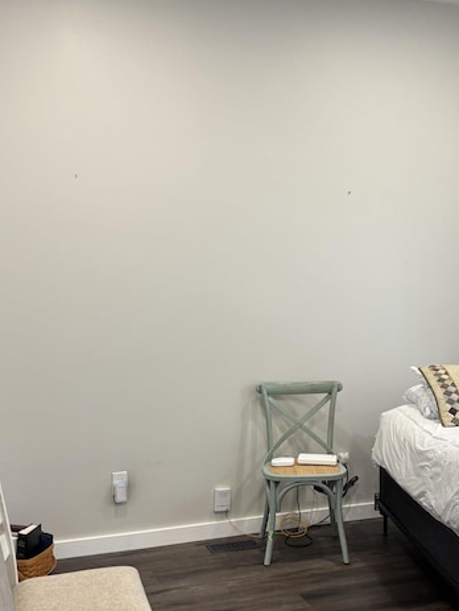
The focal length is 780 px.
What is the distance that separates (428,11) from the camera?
4.41m

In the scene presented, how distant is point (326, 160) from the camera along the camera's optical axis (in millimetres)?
4280

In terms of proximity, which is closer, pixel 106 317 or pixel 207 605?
pixel 207 605

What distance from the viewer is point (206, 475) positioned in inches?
161

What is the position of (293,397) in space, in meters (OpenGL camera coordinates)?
(0.35, -0.51, -4.24)

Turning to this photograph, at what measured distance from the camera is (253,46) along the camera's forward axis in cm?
414

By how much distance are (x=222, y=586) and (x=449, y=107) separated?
9.51 feet

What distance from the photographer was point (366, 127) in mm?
4337

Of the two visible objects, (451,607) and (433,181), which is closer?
(451,607)

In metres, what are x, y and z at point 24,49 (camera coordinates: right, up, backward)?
(-0.94, 1.17, -3.80)

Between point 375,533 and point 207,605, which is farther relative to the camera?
point 375,533

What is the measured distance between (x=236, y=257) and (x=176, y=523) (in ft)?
4.70

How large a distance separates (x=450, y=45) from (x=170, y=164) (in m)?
1.76

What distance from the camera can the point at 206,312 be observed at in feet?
13.4

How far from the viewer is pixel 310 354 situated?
426 centimetres

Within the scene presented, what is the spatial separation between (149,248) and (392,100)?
5.21ft

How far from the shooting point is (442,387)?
3.82m

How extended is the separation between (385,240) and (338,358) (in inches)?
27.9

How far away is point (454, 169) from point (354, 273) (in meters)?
0.87

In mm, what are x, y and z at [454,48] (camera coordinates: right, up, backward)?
(1264, 1433, -4472)

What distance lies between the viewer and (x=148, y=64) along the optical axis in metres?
3.98
